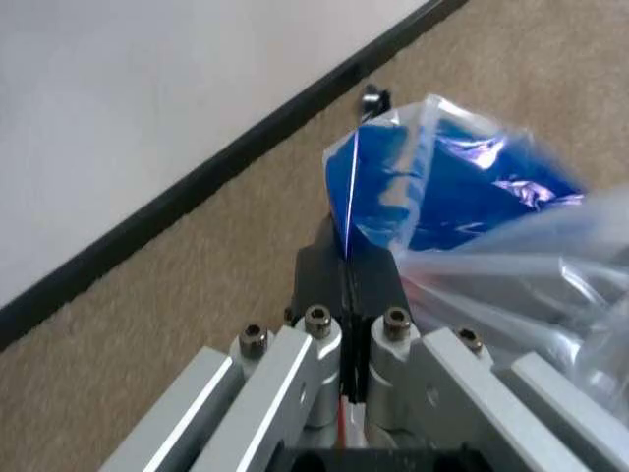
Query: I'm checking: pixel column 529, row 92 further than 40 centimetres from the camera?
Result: Yes
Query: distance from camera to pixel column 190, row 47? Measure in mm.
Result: I'd estimate 285 millimetres.
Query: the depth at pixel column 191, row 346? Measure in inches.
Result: The depth is 15.5 inches.
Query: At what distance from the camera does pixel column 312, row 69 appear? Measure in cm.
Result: 42.3 centimetres from the camera.
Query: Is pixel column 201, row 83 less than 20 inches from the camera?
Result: Yes
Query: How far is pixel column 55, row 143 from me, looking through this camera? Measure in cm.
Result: Estimated at 26.0 centimetres.
